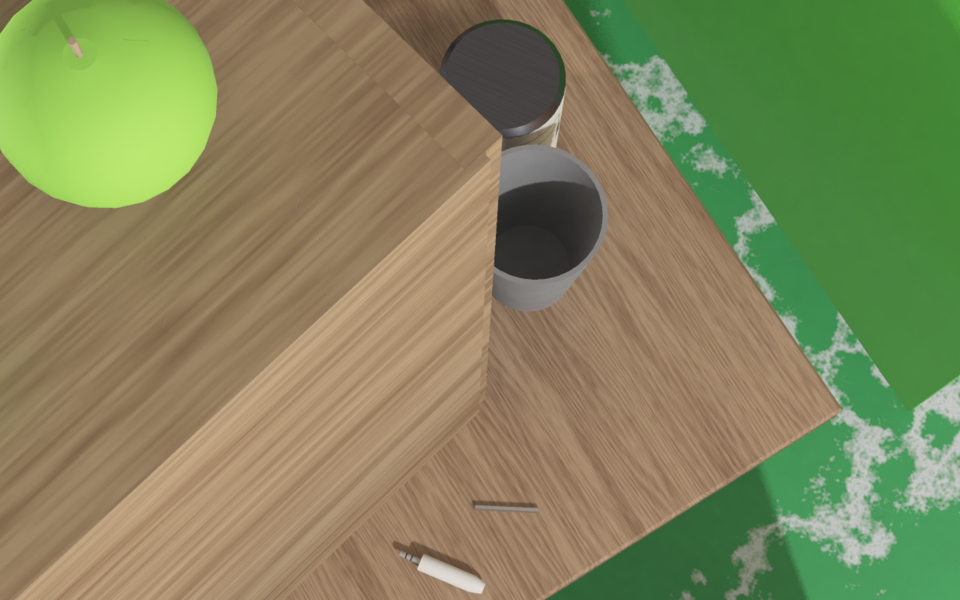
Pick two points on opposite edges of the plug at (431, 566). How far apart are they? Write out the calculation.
Physical size ≈ 5.5 cm
Opposite edges: (399, 552), (483, 588)
Size in pixels = sqrt((483 - 399)^2 + (588 - 552)^2) = 91 px
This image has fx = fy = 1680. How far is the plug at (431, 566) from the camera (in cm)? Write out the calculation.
Depth = focal length * physical size / size in pixels = 1680 * 5.5 / 91 = 101.5 cm
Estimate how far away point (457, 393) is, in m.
0.916
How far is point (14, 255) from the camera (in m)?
0.570
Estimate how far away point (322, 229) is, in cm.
57.4
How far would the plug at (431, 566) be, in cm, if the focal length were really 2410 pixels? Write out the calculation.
Depth = focal length * physical size / size in pixels = 2410 * 5.5 / 91 = 145.7 cm
